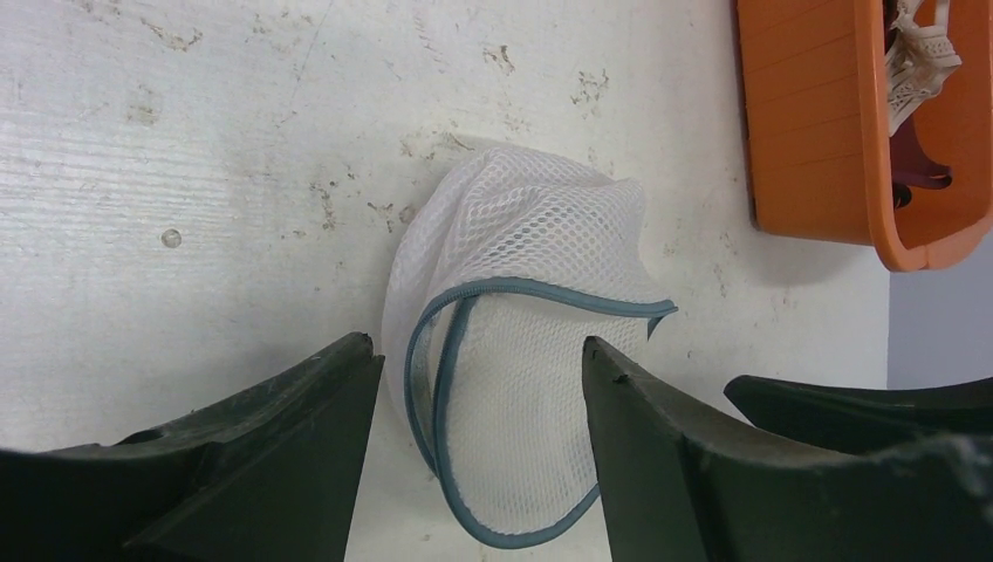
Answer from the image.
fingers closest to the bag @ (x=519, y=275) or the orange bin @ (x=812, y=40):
The bag
